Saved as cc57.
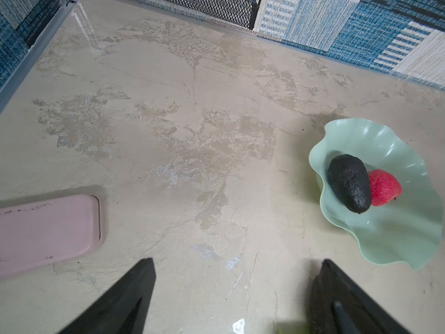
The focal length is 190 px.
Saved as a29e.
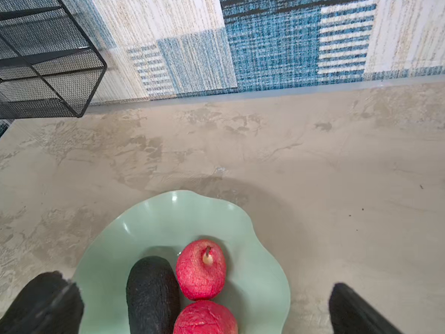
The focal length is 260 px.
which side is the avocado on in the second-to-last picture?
right
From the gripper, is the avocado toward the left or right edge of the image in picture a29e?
left
